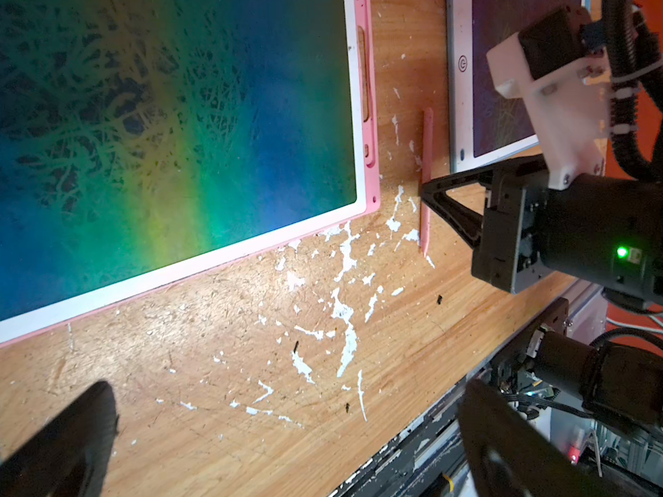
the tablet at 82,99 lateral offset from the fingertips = 0.092 m left
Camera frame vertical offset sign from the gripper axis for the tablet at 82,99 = up
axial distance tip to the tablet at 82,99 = 0.096 m
